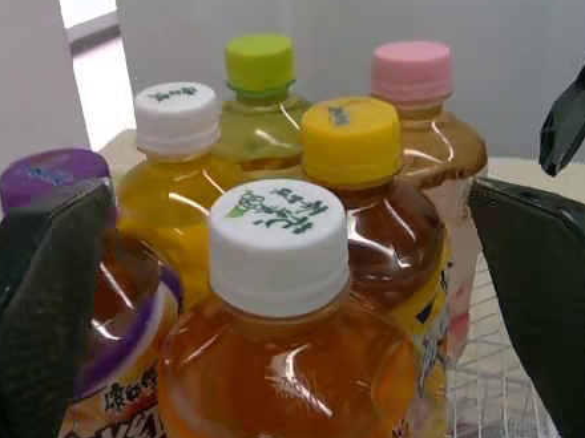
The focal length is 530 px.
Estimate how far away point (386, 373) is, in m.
0.114
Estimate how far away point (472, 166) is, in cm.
20.3
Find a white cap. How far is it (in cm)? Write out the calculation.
Location: (279, 252)
Edge pixels: (210, 248), (347, 248)
Size in pixels = 347 - 210 = 137 px
Physical size ≈ 2.7 cm
Depth = focal length × physical size / size in pixels = 530 × 2.7 / 137 = 10.4 cm
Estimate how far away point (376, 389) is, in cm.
11.1
